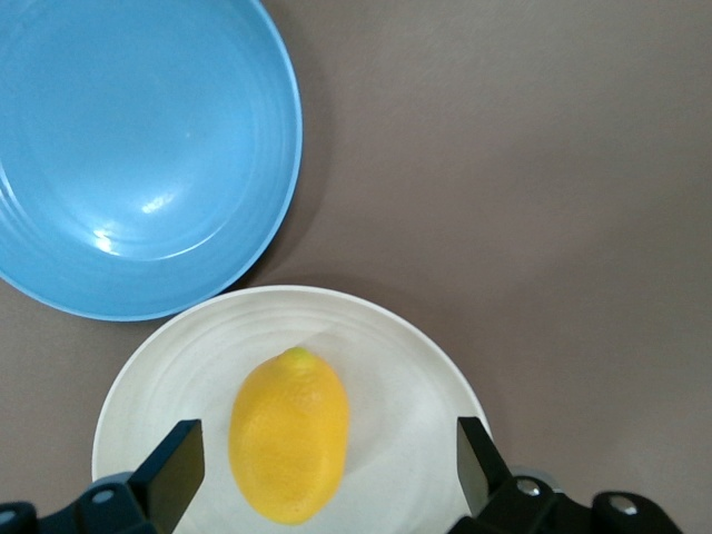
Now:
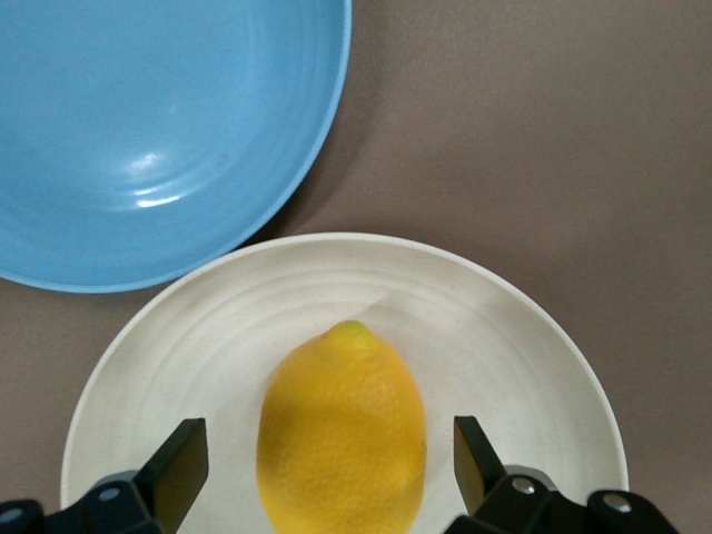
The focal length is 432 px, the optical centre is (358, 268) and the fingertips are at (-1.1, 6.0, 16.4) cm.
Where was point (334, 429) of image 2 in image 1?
[280, 425]
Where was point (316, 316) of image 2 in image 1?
[279, 339]
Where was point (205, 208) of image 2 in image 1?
[199, 261]
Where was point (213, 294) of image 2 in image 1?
[203, 322]
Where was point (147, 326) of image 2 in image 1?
[155, 346]
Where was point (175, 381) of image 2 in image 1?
[175, 383]
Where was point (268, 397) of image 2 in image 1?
[238, 400]
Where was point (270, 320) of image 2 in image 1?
[246, 342]
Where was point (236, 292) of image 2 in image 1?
[220, 321]
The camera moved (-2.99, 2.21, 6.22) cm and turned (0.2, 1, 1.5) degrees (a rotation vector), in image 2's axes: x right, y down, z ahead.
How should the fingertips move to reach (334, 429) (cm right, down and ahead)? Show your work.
Same point in image 1: (280, 425)
Lens distortion: small
Corrected for the turn = (280, 425) rotated by (-0.2, -1, -1.5) degrees = (276, 429)
Parallax in x = 276 − 334 = -58 px
Pixels from centre = 276 − 358 = -82 px
Depth = (focal length × move right − pixels from centre × move ahead) / parallax = (432 × (-2.99) − (-82) × 6.22) / (-58) = (-1291.68 − (-510.04)) / (-58) = -781.64 / (-58) = 13.5 cm
Right of the camera = (x − centre x) × depth / focal length = (334 − 358) × 13.5 / 432 = -0.8 cm
Down from the camera = (y − centre y) × depth / focal length = (429 − 268) × 13.5 / 432 = 5.0 cm
From the fingertips = (right, down, depth) − fingertips = (-0.8, 5.0, 13.5) − (-1.1, 6.0, 16.4) = (0.3, -1.0, -2.9) cm
Is that point where the fingertips would close? maybe
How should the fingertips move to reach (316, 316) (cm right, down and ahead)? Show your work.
Same point in image 1: (279, 339)
Lens distortion: small
Corrected for the turn = (279, 339) rotated by (-0.2, -1, -1.5) degrees = (273, 343)
Parallax in x = 273 − 316 = -43 px
Pixels from centre = 273 − 358 = -85 px
Depth = (focal length × move right − pixels from centre × move ahead) / parallax = (432 × (-2.99) − (-85) × 6.22) / (-43) = (-1291.68 − (-528.7)) / (-43) = -762.98 / (-43) = 17.7 cm
Right of the camera = (x − centre x) × depth / focal length = (316 − 358) × 17.7 / 432 = -1.7 cm
Down from the camera = (y − centre y) × depth / focal length = (316 − 268) × 17.7 / 432 = 2.0 cm
From the fingertips = (right, down, depth) − fingertips = (-1.7, 2.0, 17.7) − (-1.1, 6.0, 16.4) = (-0.6, -4.0, 1.3) cm
Is that point where the fingertips would close? no
